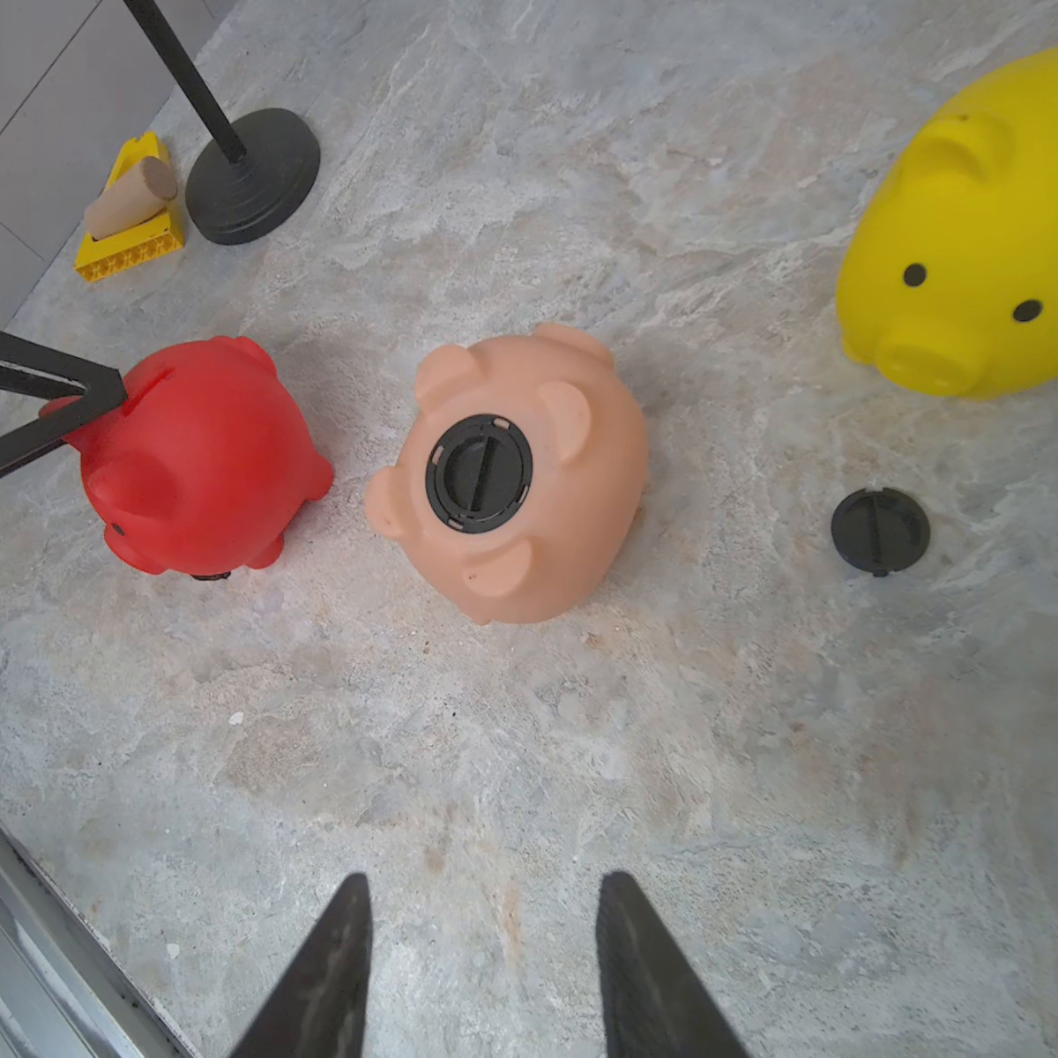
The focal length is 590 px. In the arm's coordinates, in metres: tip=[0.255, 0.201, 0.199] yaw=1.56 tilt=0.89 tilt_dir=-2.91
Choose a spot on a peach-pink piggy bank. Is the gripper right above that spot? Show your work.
Peach-pink piggy bank: at (507, 497)
Where the gripper would land: (607, 851)
Offset right in the image ≈ -0.019 m
Offset up in the image ≈ 0.117 m
Image right, in the arm's axes = (cos(yaw), sin(yaw)) = (cos(1.56), sin(1.56)) = (0.011, 1.000)
Image up, in the arm's axes = (-sin(yaw), cos(yaw)) = (-1.000, 0.011)
Move = offset right * image right + offset up * image up = -0.019 * (0.011, 1.000) + 0.117 * (-1.000, 0.011) = (-0.117, -0.018) m
Target = tip + move = (0.255, 0.201) + (-0.117, -0.018) = (0.138, 0.183) m
Length of the move = sqrt((-0.117)^2 + (-0.018)^2) = 0.118 m
Lined up (within 0.02 m)? 0.118 >= 0.02, so no
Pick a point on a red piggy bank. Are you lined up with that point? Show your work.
Red piggy bank: at (202, 465)
Where the gripper would land: (607, 851)
Offset right in the image ≈ -0.179 m
Offset up in the image ≈ 0.162 m
Image right, in the arm's axes = (cos(yaw), sin(yaw)) = (cos(1.56), sin(1.56)) = (0.011, 1.000)
Image up, in the arm's axes = (-sin(yaw), cos(yaw)) = (-1.000, 0.011)
Move = offset right * image right + offset up * image up = -0.179 * (0.011, 1.000) + 0.162 * (-1.000, 0.011) = (-0.164, -0.177) m
Target = tip + move = (0.255, 0.201) + (-0.164, -0.177) = (0.091, 0.024) m
Length of the move = sqrt((-0.164)^2 + (-0.177)^2) = 0.241 m
Lined up (within 0.02 m)? 0.241 >= 0.02, so no
